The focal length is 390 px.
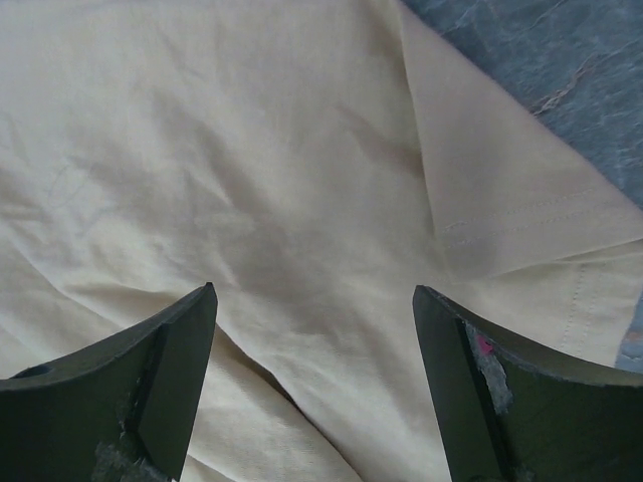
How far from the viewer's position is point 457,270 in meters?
0.169

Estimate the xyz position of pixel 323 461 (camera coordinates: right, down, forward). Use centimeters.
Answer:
(0.2, 10.3, 18.3)

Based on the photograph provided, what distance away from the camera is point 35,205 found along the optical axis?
0.674 feet

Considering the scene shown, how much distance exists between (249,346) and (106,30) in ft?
0.525

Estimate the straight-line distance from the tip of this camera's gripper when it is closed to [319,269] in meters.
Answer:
0.034

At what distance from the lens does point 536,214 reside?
15.8 centimetres

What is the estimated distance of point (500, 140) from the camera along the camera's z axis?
0.154 metres

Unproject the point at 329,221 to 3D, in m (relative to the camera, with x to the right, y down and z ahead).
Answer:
(0.004, -0.009, 0.176)

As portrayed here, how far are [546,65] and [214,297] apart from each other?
153 mm

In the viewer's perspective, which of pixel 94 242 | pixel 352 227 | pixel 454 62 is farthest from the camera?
pixel 94 242

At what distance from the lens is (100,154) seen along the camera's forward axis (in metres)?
0.191

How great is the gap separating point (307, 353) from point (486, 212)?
10.5 centimetres

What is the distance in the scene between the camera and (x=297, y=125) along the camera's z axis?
0.169 metres

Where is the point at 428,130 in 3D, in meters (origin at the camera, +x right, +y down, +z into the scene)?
(0.044, -0.045, 0.159)

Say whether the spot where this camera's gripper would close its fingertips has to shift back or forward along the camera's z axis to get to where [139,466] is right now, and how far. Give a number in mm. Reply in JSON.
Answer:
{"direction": "back", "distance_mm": 63}

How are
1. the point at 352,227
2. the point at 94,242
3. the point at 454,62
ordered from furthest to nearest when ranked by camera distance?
the point at 94,242
the point at 352,227
the point at 454,62

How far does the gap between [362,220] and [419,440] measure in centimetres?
11.2

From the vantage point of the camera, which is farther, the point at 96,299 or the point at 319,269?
the point at 96,299

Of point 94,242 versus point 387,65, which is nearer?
point 387,65

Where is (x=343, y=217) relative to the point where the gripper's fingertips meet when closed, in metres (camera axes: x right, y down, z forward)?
(0.012, -0.032, 0.025)

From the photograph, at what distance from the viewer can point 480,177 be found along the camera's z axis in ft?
0.521

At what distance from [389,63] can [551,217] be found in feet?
0.294

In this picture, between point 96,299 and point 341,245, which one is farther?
point 96,299

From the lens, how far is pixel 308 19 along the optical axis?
6.23 inches

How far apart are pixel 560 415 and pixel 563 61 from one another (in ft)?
0.448

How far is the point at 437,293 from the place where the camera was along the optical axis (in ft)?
0.440

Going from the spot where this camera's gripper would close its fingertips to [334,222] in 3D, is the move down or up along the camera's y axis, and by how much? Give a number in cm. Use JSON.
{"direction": "up", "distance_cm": 2.9}
